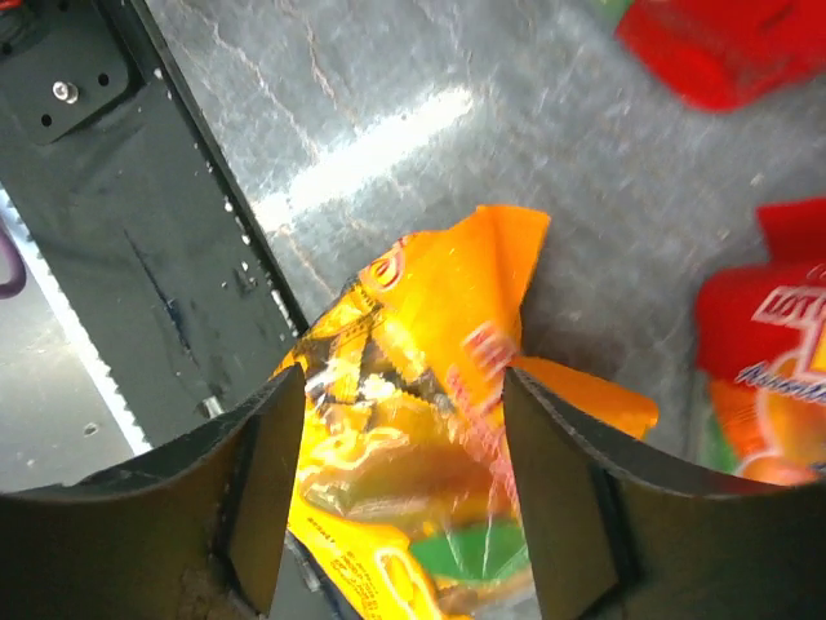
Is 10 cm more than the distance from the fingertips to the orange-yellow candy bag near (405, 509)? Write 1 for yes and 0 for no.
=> 1
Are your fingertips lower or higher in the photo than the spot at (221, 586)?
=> higher
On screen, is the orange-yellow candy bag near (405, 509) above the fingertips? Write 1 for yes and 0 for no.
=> 0
